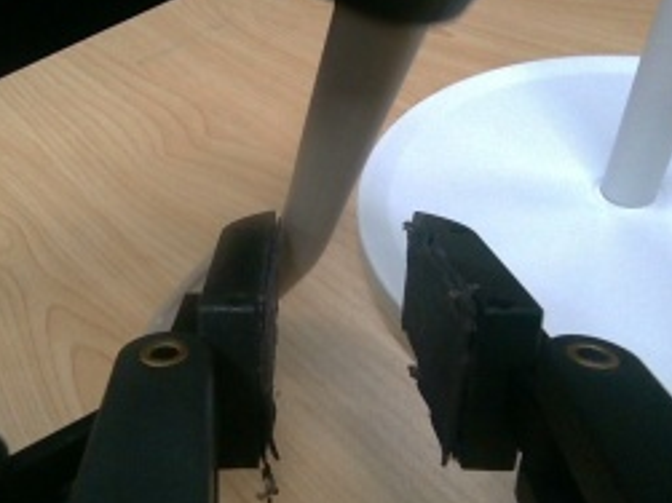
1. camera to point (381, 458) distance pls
approx. 7.1 inches
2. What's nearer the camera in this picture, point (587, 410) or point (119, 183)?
point (587, 410)
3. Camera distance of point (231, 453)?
approx. 3.1 inches
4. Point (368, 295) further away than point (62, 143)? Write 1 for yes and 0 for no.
0
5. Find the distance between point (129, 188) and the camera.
approx. 11.4 inches
